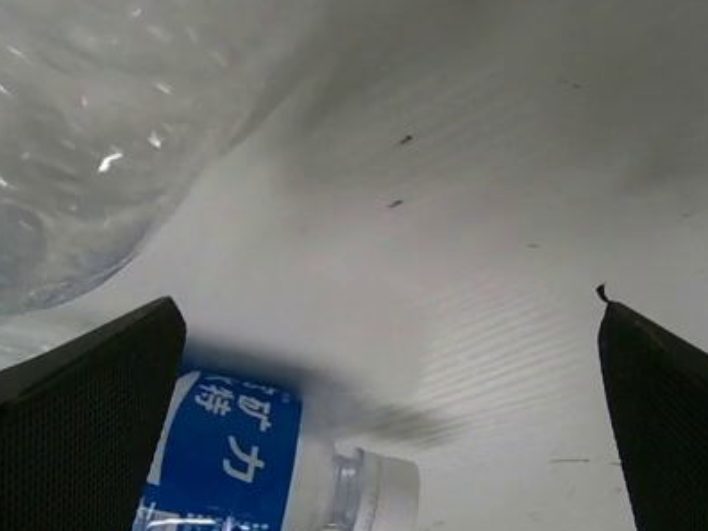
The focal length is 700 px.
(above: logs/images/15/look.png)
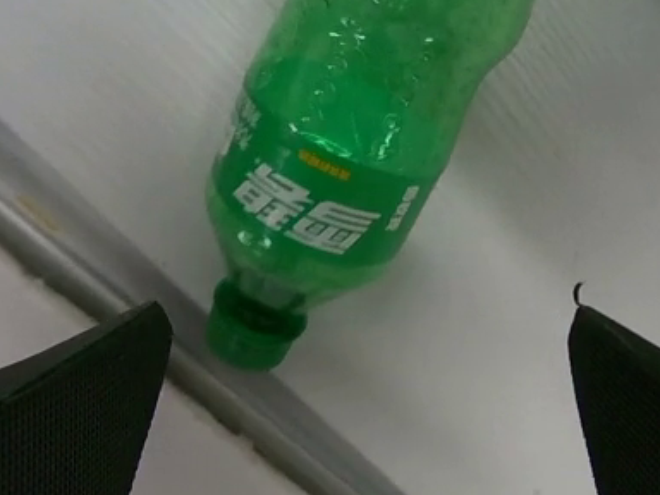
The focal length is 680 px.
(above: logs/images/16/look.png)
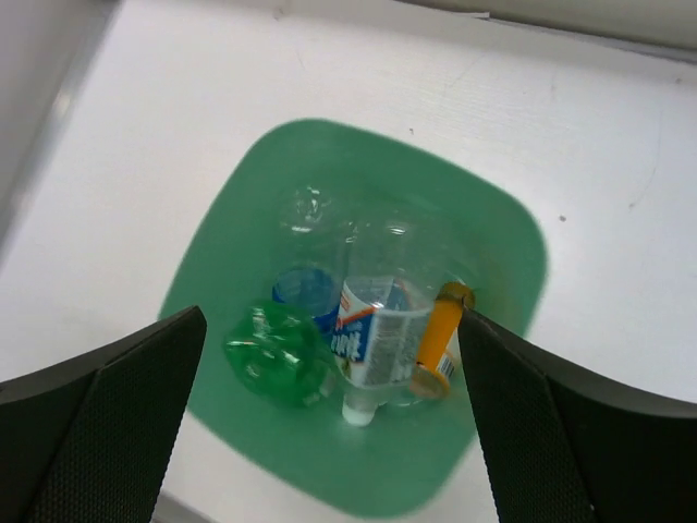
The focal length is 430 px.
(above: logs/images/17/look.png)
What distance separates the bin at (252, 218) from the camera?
About 0.323 meters
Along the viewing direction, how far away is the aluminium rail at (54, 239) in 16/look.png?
About 0.246 meters
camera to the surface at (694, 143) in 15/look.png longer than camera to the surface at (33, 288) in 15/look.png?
No
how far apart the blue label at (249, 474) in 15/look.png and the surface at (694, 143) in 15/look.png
About 0.165 meters
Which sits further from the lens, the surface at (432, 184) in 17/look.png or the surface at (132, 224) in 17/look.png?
The surface at (132, 224) in 17/look.png
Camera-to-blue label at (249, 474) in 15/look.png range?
About 0.231 meters
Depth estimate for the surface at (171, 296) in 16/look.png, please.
About 0.250 meters
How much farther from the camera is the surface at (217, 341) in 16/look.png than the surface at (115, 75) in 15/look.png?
0.063 meters
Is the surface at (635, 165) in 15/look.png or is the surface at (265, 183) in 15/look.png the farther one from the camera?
The surface at (265, 183) in 15/look.png
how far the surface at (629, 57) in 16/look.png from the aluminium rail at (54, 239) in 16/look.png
About 0.205 meters
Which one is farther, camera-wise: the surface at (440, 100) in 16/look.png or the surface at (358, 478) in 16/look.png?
The surface at (358, 478) in 16/look.png
